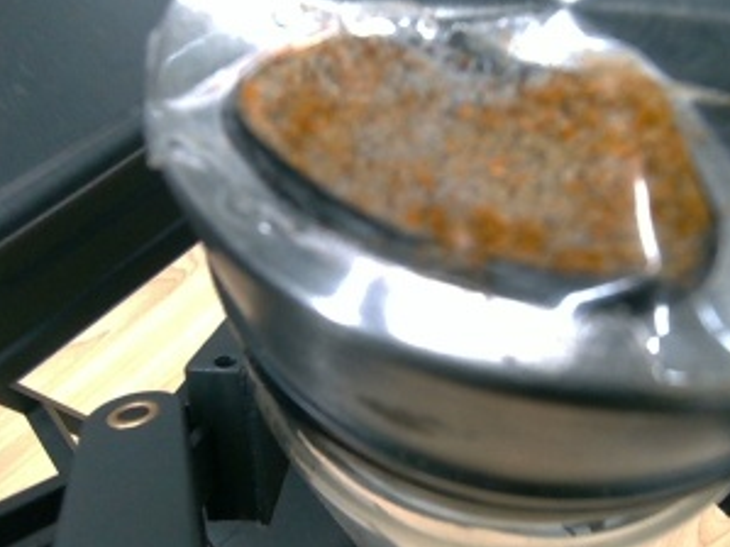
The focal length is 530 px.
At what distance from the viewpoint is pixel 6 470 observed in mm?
433

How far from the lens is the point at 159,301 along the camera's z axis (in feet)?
1.62

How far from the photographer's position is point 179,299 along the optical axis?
492 mm

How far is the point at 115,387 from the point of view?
1.495ft

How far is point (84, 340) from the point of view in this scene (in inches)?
19.11

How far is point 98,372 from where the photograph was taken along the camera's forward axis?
466 mm

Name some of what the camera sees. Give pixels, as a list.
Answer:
- jar (450, 225)
